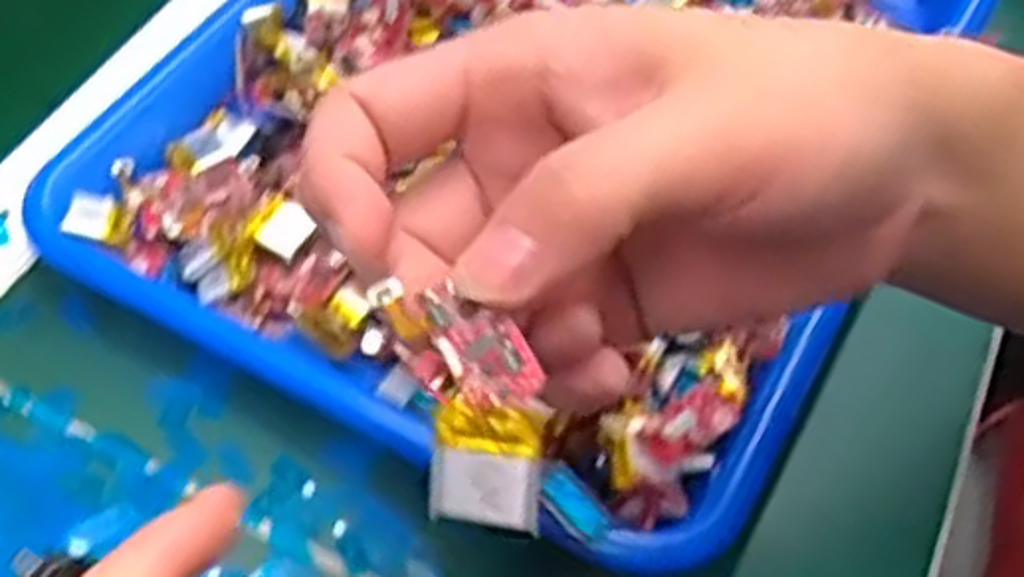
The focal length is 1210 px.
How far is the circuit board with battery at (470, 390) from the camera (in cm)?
22.3
